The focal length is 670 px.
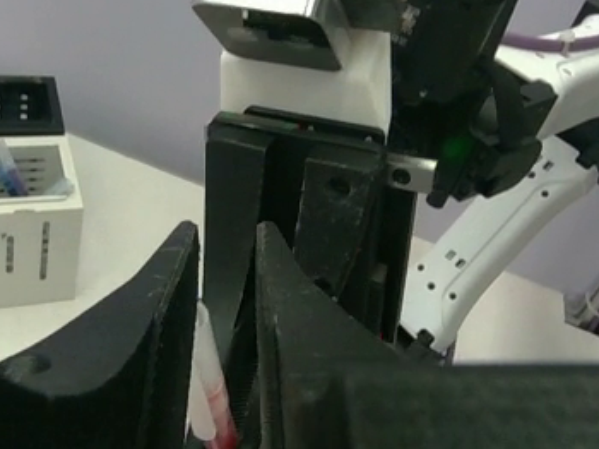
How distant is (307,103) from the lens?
0.727 ft

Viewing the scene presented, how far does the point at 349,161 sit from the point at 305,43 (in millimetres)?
38

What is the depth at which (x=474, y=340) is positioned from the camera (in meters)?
0.775

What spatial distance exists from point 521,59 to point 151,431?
1.217ft

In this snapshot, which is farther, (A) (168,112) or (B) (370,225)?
(A) (168,112)

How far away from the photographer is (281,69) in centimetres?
21.7

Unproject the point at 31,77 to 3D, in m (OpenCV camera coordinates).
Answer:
(-0.299, -0.163, 0.716)

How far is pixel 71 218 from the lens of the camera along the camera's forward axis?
59.9 centimetres

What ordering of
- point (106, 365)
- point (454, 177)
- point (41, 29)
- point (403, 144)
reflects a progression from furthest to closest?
1. point (41, 29)
2. point (454, 177)
3. point (403, 144)
4. point (106, 365)

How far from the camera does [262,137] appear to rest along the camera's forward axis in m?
0.212

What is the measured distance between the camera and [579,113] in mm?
432

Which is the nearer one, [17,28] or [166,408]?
[166,408]

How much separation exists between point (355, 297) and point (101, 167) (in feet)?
2.225

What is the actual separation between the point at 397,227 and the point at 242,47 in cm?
8.2

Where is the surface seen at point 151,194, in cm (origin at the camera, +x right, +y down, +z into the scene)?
(-18.6, -3.8, 83.0)

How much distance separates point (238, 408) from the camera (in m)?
0.210

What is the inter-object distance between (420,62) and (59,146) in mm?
474

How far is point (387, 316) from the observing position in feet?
0.826

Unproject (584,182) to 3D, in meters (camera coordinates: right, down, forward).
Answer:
(0.221, -0.033, 0.530)

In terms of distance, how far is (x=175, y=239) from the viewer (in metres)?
0.133

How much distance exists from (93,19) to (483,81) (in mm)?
652

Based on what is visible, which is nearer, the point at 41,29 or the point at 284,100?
the point at 284,100

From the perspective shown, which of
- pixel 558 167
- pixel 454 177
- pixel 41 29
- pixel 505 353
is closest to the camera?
pixel 454 177
